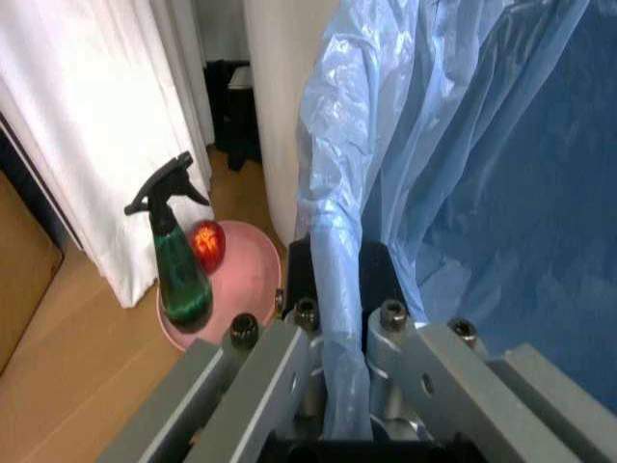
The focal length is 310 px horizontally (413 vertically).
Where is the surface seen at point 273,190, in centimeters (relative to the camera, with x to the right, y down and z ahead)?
(-6.0, -5.6, 55.3)

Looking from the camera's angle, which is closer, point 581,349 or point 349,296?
point 349,296

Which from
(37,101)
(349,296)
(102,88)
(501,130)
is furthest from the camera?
(102,88)

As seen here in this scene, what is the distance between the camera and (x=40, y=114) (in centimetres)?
35.1

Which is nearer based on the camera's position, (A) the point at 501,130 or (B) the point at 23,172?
(A) the point at 501,130

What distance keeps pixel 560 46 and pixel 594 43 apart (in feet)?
0.05

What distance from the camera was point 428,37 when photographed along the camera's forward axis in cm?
15.2

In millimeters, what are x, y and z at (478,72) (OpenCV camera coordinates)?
(100, -70, 182)

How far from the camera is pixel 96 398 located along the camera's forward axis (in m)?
0.47

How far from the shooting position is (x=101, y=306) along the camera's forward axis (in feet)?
1.78

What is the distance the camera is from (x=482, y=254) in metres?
0.24

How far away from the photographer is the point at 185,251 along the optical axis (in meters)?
0.45

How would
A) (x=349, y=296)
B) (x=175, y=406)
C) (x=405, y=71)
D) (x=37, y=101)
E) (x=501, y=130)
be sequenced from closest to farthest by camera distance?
(x=175, y=406) → (x=349, y=296) → (x=405, y=71) → (x=501, y=130) → (x=37, y=101)

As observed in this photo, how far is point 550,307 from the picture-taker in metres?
0.22

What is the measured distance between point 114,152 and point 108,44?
0.349ft

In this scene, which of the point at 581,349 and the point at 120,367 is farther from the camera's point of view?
the point at 120,367

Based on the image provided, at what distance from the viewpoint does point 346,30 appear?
4.92 inches

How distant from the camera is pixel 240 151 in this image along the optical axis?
73.3 centimetres

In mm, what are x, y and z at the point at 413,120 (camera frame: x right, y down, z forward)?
(58, -46, 171)

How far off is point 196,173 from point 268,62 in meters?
0.21

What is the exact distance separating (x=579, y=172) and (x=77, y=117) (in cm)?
49.9

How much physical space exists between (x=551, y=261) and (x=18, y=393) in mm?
681

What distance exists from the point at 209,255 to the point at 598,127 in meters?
0.49
